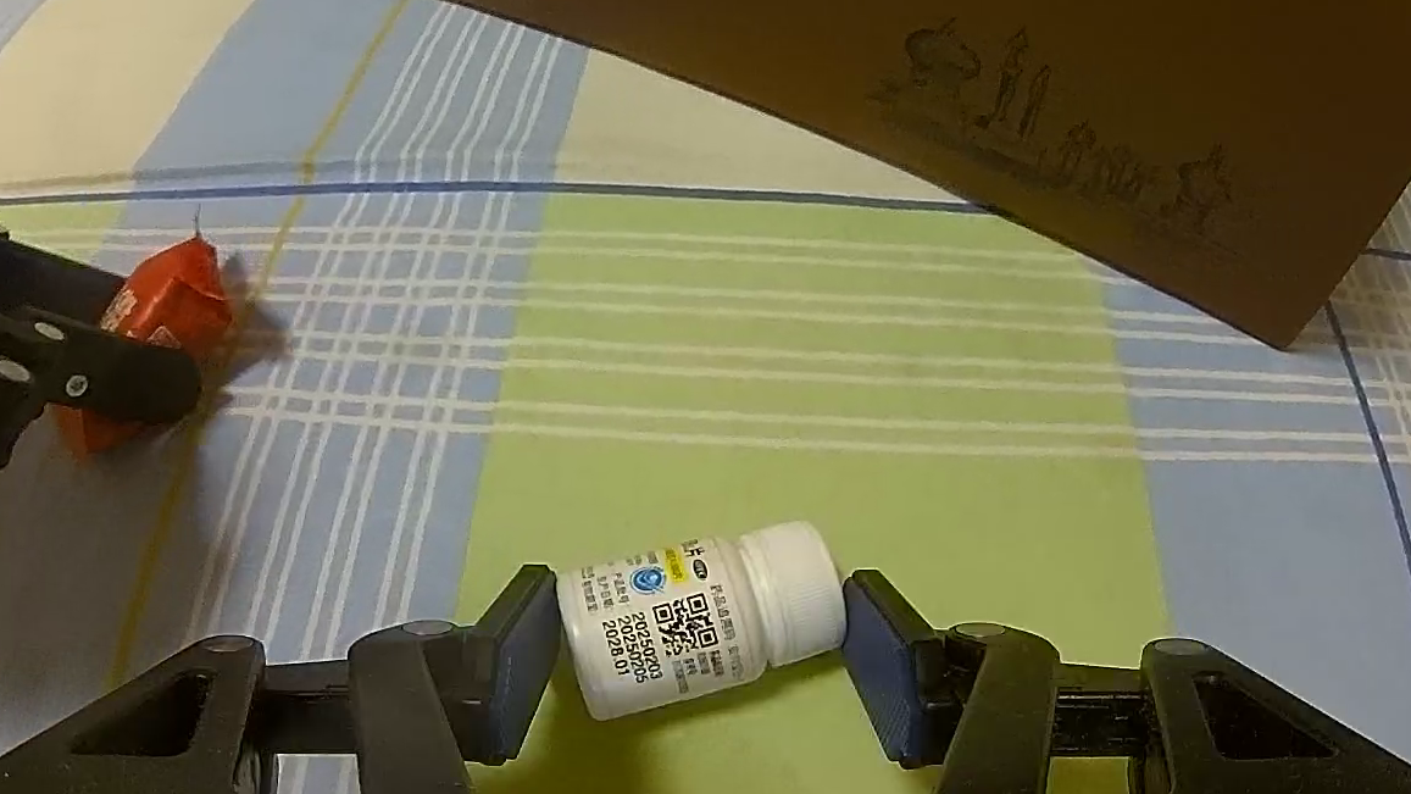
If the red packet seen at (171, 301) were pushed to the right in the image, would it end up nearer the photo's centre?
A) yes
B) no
A)
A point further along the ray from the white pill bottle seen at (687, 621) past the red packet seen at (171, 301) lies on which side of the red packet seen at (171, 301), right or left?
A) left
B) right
A)
